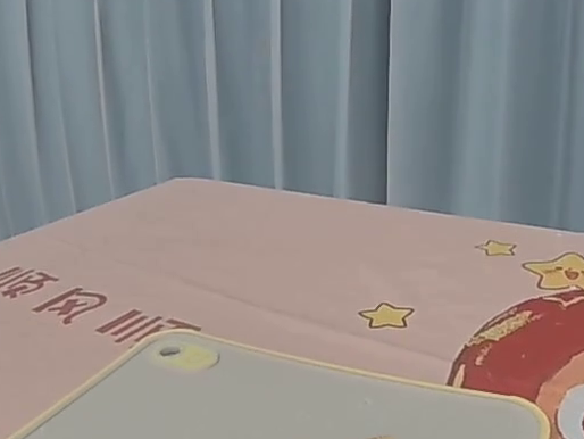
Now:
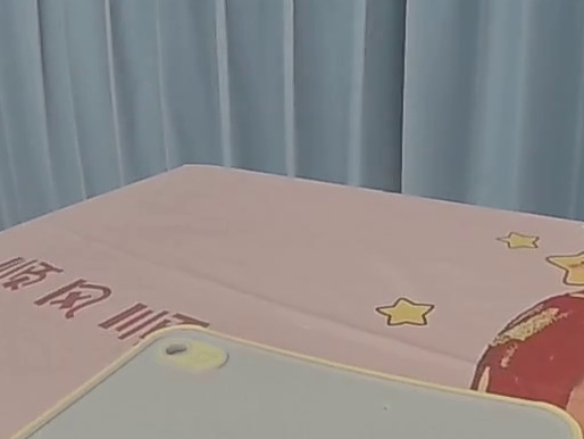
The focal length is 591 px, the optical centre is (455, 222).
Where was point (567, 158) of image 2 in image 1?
[548, 169]
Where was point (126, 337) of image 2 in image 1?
[122, 340]
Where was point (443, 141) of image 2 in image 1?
[427, 153]
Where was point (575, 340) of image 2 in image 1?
[547, 340]
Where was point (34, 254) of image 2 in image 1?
[31, 264]
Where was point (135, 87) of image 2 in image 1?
[125, 101]
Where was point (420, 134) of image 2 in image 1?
[404, 147]
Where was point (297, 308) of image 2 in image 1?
[284, 313]
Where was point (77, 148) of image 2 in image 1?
[67, 162]
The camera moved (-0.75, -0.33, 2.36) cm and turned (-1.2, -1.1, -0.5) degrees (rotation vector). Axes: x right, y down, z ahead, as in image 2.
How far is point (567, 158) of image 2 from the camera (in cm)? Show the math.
Match in image 1: (548, 169)
Lens distortion: small
Without the rotation = (548, 169) rotated by (1.2, 1.1, 0.5) degrees = (560, 157)
Parallax in x = 560 - 567 = -7 px, too small to triangulate
Estimated depth ≈ 105.9 cm
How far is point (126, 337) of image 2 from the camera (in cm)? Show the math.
Match in image 1: (122, 340)
Lens distortion: too large to triangulate
Estimated depth ≈ 33.7 cm
